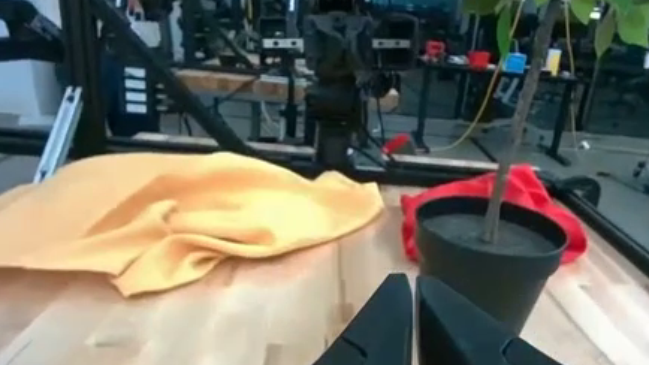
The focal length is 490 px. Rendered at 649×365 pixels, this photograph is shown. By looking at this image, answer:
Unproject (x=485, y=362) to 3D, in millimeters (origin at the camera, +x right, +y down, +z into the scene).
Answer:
(22, 25, 64)

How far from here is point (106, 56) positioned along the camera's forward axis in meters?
0.750

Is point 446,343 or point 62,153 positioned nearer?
point 446,343

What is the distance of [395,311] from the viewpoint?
0.083 meters

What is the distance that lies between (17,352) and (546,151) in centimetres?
508.9

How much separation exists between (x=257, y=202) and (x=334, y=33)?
0.236m

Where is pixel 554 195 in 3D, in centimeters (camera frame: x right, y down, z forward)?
(37.2, 2.0, 75.7)

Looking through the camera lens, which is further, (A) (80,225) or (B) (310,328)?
(A) (80,225)

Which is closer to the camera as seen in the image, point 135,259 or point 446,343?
point 446,343

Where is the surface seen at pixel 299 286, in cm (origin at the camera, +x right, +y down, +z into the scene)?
(-2.2, 9.8, 46.0)

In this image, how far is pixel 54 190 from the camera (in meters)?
0.545

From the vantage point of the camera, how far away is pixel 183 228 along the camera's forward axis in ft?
1.643

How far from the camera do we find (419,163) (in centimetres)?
82.3

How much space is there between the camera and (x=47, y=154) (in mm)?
692

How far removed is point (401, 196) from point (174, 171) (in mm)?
294

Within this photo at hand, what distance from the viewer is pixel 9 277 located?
1.458 ft

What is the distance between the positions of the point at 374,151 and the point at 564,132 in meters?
4.769

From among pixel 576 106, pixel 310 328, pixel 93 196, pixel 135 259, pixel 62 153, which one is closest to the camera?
pixel 310 328

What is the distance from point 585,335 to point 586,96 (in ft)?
16.317

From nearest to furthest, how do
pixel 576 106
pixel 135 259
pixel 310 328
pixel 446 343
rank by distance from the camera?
pixel 446 343
pixel 310 328
pixel 135 259
pixel 576 106

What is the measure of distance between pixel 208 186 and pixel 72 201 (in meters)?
0.147

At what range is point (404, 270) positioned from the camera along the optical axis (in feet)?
1.650

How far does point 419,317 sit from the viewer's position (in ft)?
0.294
